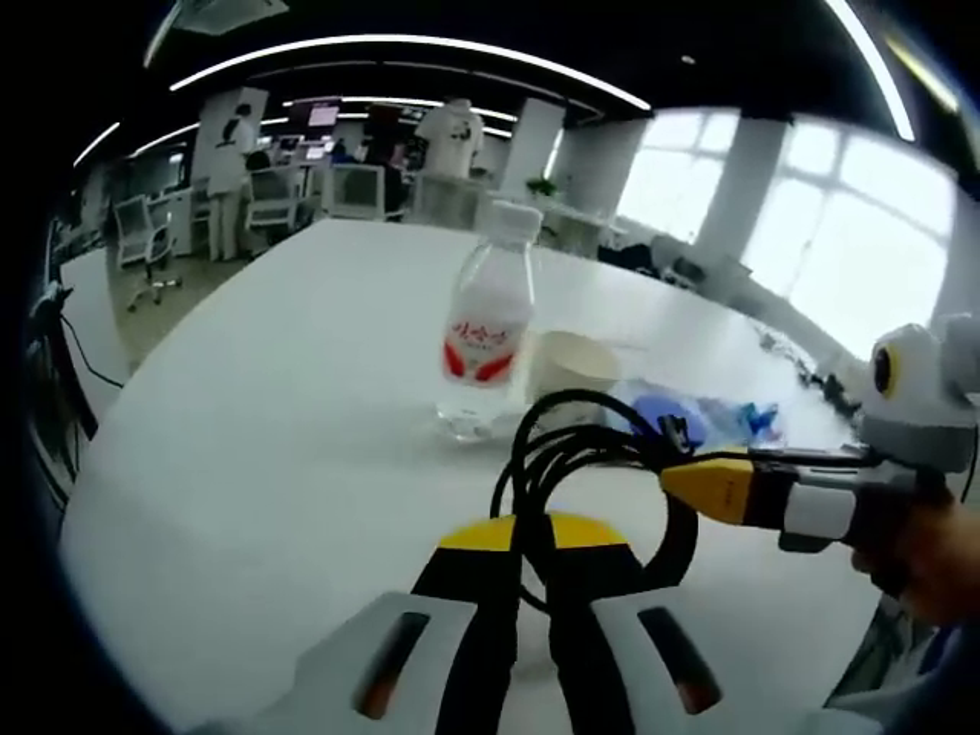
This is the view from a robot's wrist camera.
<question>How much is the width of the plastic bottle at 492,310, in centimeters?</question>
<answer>4.8</answer>
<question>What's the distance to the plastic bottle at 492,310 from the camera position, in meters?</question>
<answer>0.190</answer>
